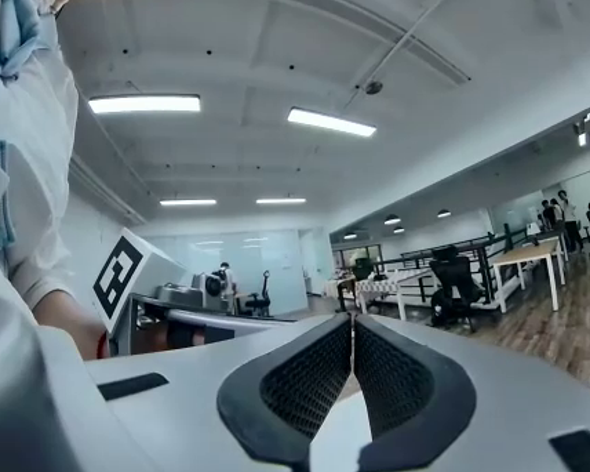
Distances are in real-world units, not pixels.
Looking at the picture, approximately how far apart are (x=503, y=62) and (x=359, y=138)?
2.839m

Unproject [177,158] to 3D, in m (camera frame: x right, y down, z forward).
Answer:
(-2.471, -1.497, 4.014)

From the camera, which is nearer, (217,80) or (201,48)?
(201,48)

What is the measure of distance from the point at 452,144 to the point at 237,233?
5107 millimetres

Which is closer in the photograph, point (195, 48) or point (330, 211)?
point (195, 48)

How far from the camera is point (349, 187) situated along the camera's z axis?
16.670 ft

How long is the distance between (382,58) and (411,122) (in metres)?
1.494

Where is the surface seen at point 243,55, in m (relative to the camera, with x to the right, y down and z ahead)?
(-0.725, -2.018, 1.946)

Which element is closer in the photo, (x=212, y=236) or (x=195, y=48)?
(x=195, y=48)

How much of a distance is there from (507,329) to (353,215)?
4.025 meters

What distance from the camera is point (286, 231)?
19.165 feet

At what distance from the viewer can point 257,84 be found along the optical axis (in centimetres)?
239.6

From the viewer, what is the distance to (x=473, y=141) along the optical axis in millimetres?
1931

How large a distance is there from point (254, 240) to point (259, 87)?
3785mm

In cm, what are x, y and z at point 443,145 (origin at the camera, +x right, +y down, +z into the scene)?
(220.2, -136.9, 242.3)

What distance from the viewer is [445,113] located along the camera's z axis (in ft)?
7.411

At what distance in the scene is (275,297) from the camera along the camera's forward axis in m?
5.390

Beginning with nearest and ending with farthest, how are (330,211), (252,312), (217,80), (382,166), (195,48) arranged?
(195,48), (217,80), (382,166), (252,312), (330,211)

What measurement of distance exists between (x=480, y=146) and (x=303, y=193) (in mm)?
4770

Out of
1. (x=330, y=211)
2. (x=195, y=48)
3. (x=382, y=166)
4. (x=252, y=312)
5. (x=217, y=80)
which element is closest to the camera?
(x=195, y=48)

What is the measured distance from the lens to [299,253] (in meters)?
5.810

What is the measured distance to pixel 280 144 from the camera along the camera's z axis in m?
3.895

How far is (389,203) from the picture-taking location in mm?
3775
